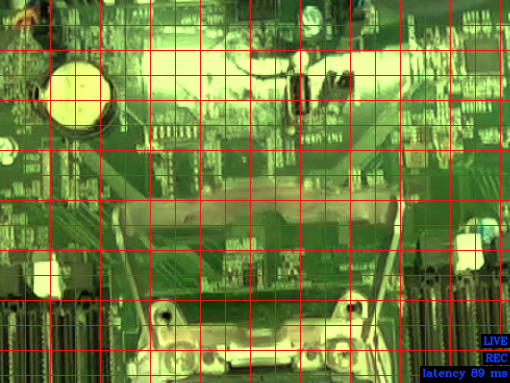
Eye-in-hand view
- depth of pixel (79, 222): 183 mm
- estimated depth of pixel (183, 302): 180 mm
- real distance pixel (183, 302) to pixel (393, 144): 78 mm
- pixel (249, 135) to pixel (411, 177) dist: 50 mm
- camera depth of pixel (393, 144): 188 mm
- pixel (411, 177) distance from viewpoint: 187 mm
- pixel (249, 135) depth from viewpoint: 187 mm
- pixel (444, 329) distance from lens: 178 mm
